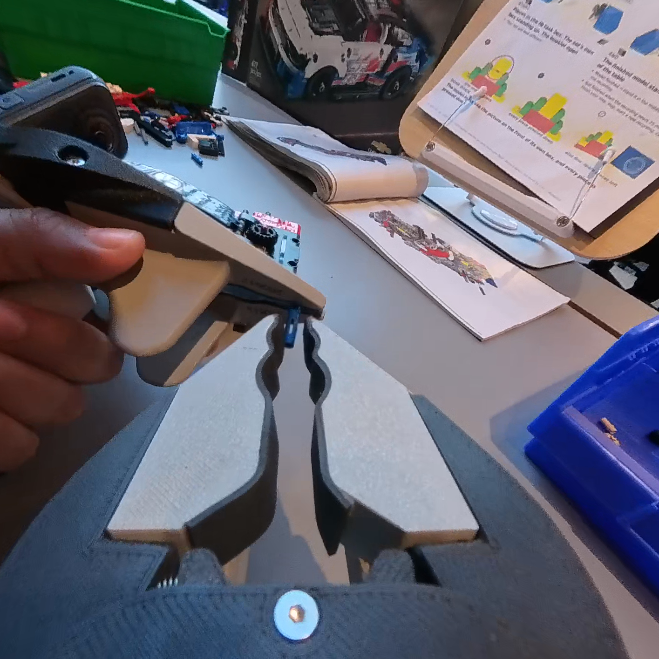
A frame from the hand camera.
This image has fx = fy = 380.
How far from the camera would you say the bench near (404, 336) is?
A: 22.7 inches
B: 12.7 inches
B: 12.7 inches

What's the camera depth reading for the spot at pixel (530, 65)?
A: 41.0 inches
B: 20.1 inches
B: 20.1 inches

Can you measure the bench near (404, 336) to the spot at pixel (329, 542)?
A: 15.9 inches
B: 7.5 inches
B: 7.5 inches

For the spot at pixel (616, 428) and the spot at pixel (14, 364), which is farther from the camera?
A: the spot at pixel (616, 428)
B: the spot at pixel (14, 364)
A: the spot at pixel (616, 428)

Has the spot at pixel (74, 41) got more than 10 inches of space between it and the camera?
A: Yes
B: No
A: Yes

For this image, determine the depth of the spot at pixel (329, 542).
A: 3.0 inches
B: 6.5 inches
B: 6.5 inches

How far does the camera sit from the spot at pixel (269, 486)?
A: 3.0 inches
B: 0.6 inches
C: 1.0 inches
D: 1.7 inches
A: 3.0 inches

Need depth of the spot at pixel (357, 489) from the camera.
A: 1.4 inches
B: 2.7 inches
B: 2.7 inches

